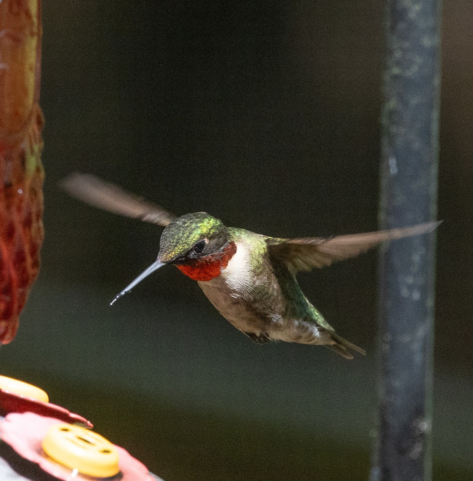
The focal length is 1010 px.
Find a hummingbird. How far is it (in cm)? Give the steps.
Pixel: (243, 265)
Endpoints: (64, 187), (364, 351)
Span in pixels = √((364 − 64)² + (351 − 187)²) = 342 px
True span ≈ 9.0 cm
Depth = focal length × true span ÷ span in pixels = 1010 × 9.0 ÷ 342 = 26.6 cm
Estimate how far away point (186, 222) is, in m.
0.230
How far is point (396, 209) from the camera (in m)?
0.209
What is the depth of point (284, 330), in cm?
28.2
